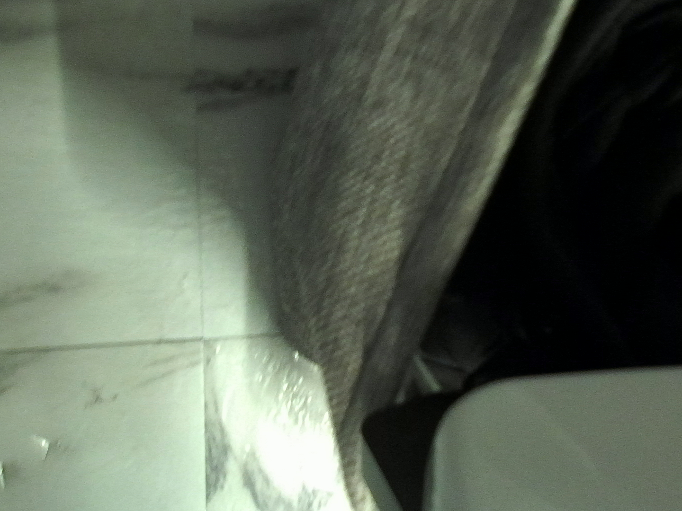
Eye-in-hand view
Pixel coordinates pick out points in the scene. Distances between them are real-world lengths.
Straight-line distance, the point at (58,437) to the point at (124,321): 5.3cm.
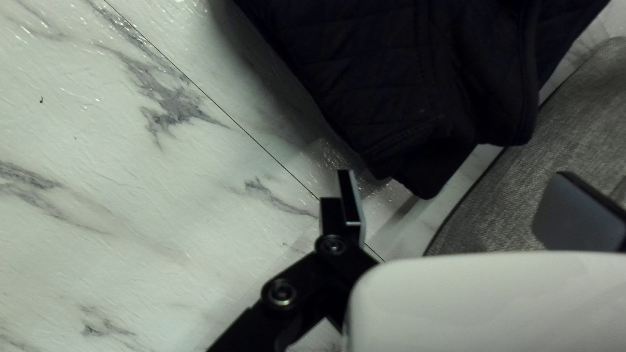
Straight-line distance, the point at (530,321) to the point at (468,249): 23.5cm.
